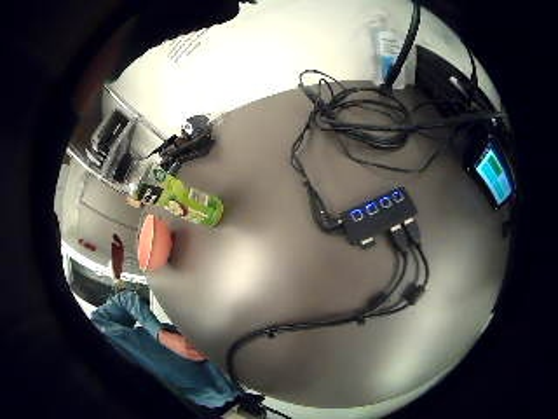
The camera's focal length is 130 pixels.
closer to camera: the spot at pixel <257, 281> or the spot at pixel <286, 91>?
That's the spot at pixel <257, 281>.
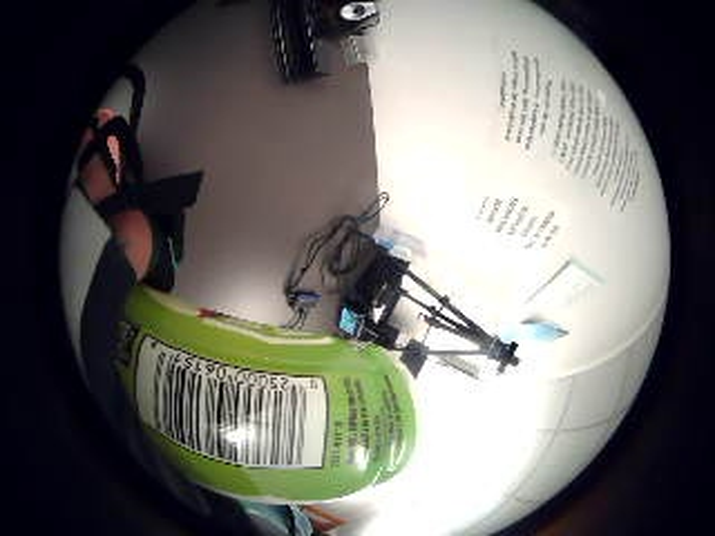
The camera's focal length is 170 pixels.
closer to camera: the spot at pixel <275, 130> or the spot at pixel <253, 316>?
That's the spot at pixel <275, 130>.
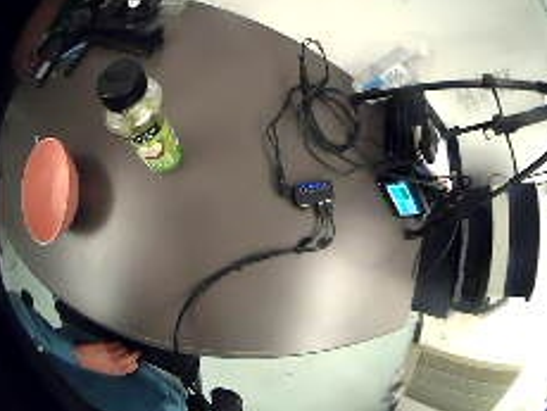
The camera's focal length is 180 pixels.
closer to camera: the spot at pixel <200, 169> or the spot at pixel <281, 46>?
That's the spot at pixel <200, 169>.
